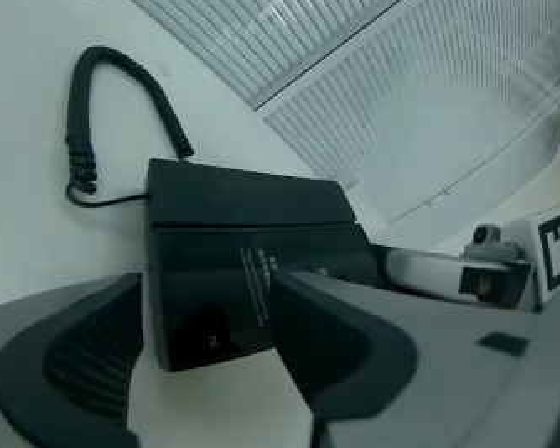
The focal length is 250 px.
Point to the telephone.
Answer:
[243,245]

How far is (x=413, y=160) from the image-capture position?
94.2 centimetres

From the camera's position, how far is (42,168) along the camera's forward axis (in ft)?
0.310

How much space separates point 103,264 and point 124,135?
102 millimetres

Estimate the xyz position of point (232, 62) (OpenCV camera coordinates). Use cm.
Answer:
(-8.4, -32.8, 44.4)

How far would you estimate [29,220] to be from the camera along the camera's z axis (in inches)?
3.54

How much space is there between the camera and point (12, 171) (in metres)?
0.082

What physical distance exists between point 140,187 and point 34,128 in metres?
0.081

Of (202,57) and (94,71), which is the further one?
(202,57)

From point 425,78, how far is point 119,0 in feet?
2.503

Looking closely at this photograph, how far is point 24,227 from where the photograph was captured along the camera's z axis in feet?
0.289

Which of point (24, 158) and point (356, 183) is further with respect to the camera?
point (356, 183)

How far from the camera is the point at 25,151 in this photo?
3.43 inches

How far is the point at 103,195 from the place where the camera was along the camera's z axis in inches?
5.04

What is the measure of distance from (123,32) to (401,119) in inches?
30.86

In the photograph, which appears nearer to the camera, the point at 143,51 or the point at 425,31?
the point at 143,51

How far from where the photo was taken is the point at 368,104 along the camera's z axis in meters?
0.651

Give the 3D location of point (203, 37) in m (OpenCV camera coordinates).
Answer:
(-0.128, -0.349, 0.376)
